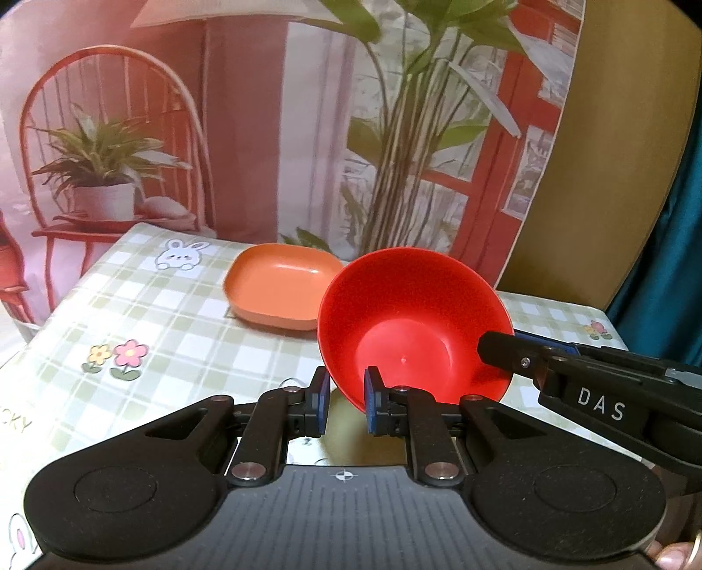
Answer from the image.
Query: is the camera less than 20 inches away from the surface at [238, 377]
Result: Yes.
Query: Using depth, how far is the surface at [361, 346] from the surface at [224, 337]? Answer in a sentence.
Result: The 3D distance between the surface at [361, 346] and the surface at [224, 337] comes to 8.1 inches.
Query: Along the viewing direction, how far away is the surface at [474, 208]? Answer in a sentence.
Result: The z-distance from the camera to the surface at [474, 208] is 18.5 inches.
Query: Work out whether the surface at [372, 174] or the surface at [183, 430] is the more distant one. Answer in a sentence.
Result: From the camera's viewpoint, the farther of the surface at [372, 174] and the surface at [183, 430] is the surface at [372, 174].
